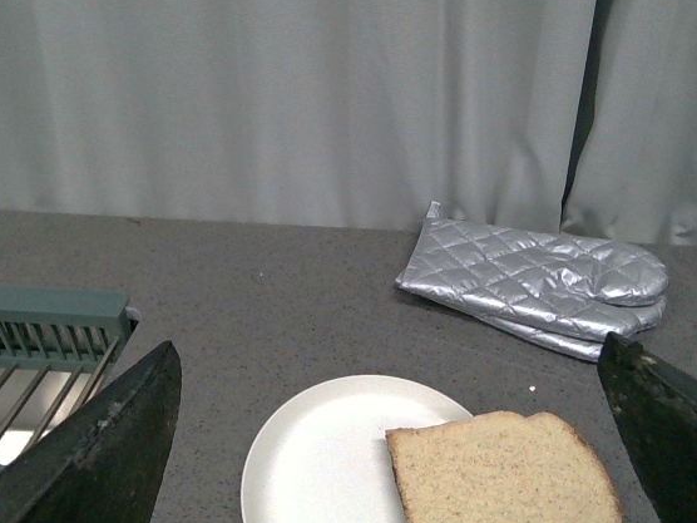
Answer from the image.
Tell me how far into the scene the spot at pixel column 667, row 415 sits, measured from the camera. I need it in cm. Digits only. 8.1
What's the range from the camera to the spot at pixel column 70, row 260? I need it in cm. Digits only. 57.8
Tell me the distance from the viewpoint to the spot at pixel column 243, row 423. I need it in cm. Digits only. 39.9
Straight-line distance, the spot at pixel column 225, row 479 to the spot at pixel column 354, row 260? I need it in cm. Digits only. 30.6
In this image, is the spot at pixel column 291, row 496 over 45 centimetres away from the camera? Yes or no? no
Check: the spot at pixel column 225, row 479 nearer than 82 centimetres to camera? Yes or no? yes
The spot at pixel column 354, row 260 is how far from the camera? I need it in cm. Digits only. 60.0
